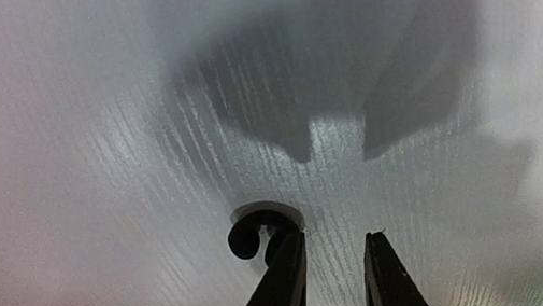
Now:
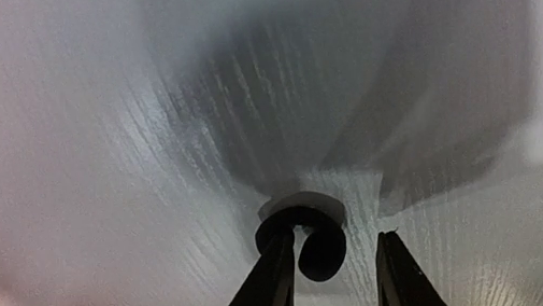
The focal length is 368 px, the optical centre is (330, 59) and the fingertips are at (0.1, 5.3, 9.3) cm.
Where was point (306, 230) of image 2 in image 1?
[269, 232]
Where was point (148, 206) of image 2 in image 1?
[133, 210]
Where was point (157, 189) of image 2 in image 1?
[141, 193]
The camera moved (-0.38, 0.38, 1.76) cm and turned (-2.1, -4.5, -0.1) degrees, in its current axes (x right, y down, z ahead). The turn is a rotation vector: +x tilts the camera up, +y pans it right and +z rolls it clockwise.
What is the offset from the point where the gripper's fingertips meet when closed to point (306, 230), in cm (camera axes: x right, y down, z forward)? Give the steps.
Same point in image 1: (269, 232)
Lens distortion: too large to triangulate
Estimated depth ≈ 10.0 cm
Right of the camera ≈ -0.7 cm
Down from the camera ≈ 5.0 cm
Offset = (right, down, depth) − fingertips = (-0.7, 5.0, 10.0) − (0.1, 5.3, 9.3) = (-0.8, -0.3, 0.7) cm
Between the fingers? maybe
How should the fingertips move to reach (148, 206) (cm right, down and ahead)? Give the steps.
Same point in image 1: (133, 210)
Lens distortion: too large to triangulate
Estimated depth ≈ 10.3 cm
Right of the camera ≈ -5.9 cm
Down from the camera ≈ 4.8 cm
Offset = (right, down, depth) − fingertips = (-5.9, 4.8, 10.3) − (0.1, 5.3, 9.3) = (-6.0, -0.5, 1.0) cm
Between the fingers? no
